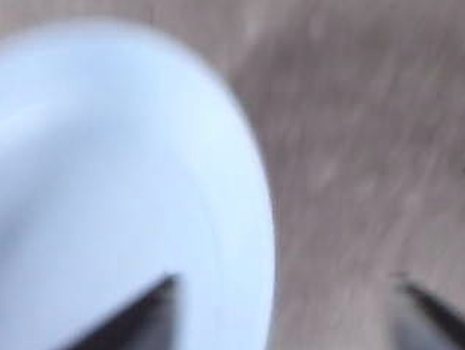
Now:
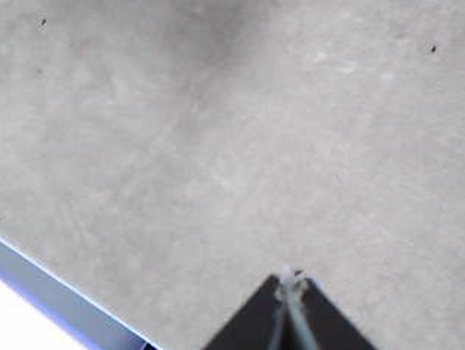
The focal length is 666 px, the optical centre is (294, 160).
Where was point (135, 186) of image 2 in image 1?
hidden
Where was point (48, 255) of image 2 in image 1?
out of view
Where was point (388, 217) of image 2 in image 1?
out of view
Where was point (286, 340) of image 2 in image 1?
on the gripper
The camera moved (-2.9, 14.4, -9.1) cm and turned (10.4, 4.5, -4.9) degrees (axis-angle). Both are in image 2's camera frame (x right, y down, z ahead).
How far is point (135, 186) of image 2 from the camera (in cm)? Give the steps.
Match in image 1: hidden, so can't triangulate
Depth by eye: about 46.5 cm
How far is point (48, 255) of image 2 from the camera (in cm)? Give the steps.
Match in image 1: out of view, so can't triangulate
Depth by eye: about 46.7 cm
